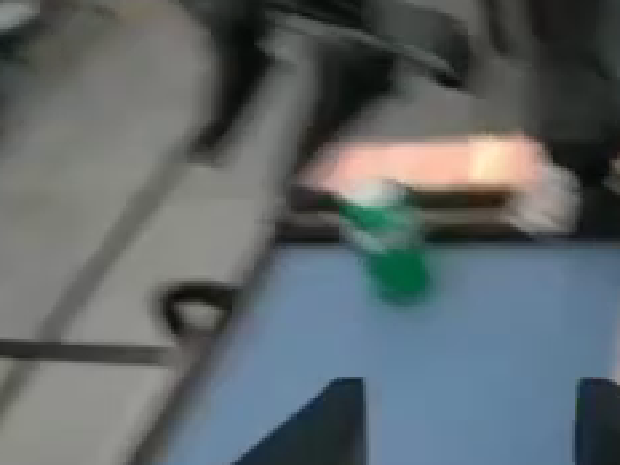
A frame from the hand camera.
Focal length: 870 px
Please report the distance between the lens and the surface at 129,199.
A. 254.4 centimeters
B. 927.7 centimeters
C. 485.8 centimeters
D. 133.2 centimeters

A

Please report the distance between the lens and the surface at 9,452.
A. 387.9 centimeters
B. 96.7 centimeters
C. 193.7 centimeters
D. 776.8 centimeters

C

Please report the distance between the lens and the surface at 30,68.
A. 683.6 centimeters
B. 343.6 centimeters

B

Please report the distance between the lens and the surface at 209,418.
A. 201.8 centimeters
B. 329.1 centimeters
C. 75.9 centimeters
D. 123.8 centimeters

C

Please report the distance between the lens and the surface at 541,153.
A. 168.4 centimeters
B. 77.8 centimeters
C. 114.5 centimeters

B

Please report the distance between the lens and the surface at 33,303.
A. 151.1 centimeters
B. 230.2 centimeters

B

